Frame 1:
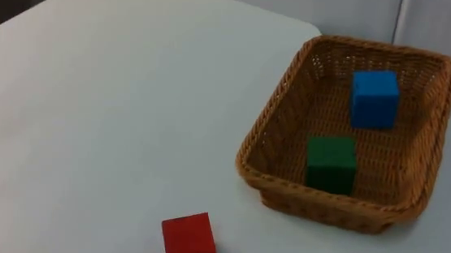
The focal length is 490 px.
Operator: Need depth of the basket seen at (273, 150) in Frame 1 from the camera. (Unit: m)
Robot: 0.591 metres
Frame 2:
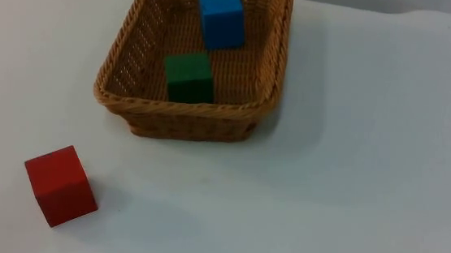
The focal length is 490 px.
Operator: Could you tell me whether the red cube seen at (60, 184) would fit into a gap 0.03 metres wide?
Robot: nope
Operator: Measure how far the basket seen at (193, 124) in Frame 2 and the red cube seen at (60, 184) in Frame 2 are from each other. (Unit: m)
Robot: 0.148 metres
